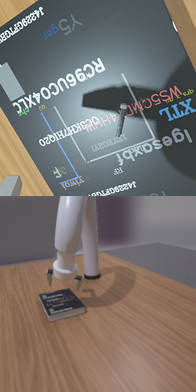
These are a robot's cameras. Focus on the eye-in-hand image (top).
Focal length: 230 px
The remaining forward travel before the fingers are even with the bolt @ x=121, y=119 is 2 in.
